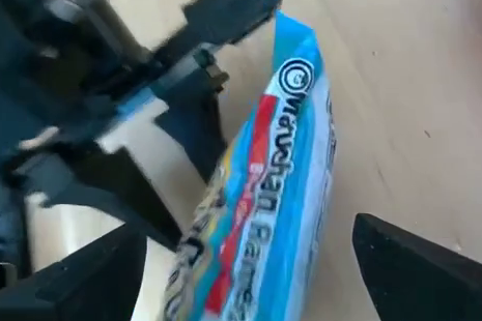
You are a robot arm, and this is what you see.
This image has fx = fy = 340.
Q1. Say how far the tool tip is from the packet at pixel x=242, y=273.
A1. 0.031 meters

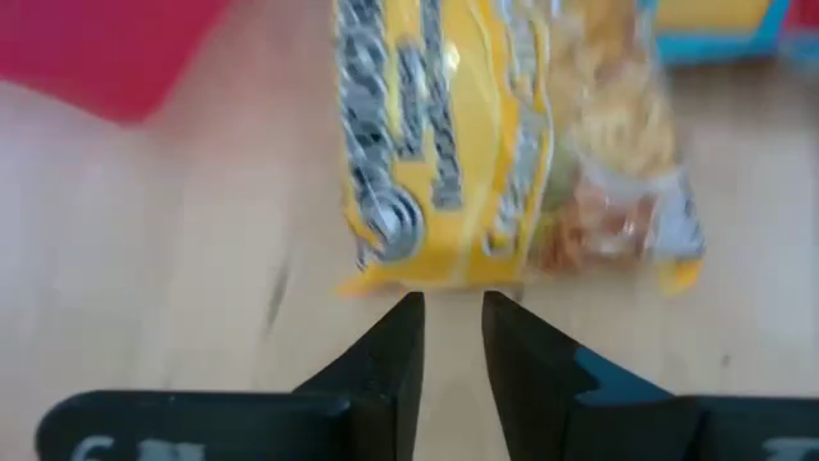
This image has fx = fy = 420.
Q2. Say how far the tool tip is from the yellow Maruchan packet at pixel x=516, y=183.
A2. 0.040 meters

